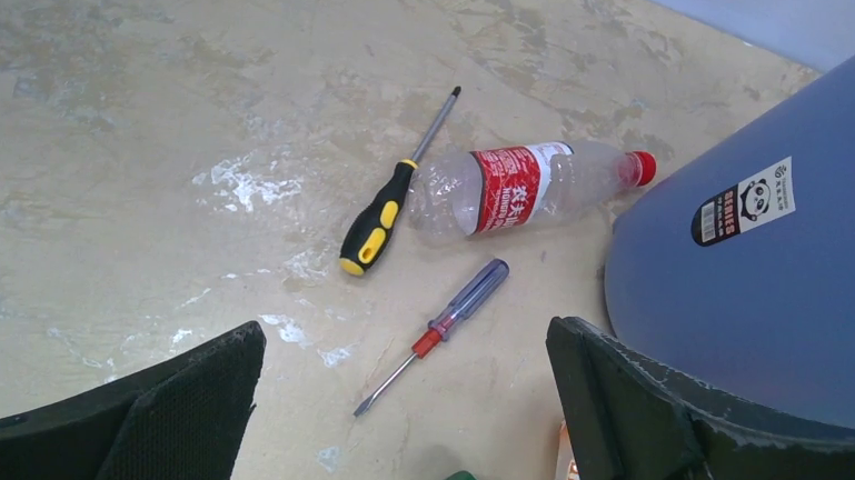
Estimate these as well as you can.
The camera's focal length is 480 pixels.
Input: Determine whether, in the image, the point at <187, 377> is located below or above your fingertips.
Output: Below.
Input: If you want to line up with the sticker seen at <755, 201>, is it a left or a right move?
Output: Right.
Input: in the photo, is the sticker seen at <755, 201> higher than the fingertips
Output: Yes.
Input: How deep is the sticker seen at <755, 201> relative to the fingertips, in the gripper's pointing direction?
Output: Approximately 10.2 cm.
